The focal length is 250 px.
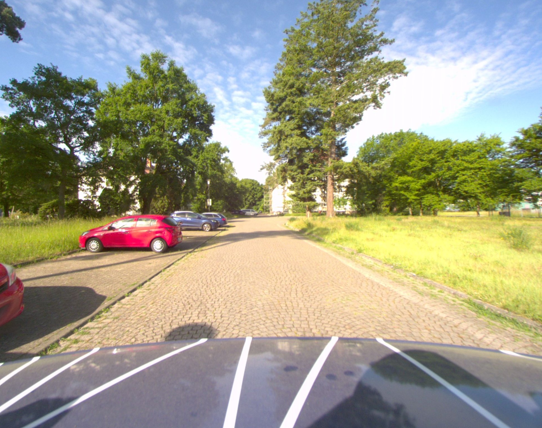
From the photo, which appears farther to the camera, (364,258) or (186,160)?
(186,160)

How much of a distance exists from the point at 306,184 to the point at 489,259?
24.8 metres

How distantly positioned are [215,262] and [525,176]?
29774 mm

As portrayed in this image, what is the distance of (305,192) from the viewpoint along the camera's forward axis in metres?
31.5

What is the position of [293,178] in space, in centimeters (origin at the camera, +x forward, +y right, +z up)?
(3227, 260, 447)

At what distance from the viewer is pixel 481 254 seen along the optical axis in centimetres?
894

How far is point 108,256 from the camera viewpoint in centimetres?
915

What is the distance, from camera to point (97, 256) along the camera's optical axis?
929cm

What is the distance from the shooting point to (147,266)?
7800mm

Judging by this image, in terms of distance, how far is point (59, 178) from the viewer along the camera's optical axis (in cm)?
2598

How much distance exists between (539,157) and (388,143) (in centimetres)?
2749

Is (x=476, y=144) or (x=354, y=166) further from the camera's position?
(x=476, y=144)

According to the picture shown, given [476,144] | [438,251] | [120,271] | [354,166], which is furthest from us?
[476,144]

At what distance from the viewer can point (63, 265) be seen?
7.70 m

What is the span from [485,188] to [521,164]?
4.71m

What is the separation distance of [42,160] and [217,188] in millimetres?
54684

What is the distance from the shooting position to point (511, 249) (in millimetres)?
9600

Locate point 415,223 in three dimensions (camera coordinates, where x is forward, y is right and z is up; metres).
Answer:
(21.74, 11.53, -0.79)

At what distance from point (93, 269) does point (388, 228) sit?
16.5 metres

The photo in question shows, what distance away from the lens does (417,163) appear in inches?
1408

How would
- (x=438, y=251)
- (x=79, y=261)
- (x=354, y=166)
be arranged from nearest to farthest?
1. (x=79, y=261)
2. (x=438, y=251)
3. (x=354, y=166)

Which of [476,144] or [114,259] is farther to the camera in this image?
[476,144]

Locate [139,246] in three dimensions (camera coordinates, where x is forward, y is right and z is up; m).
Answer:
(9.34, -5.08, -1.25)
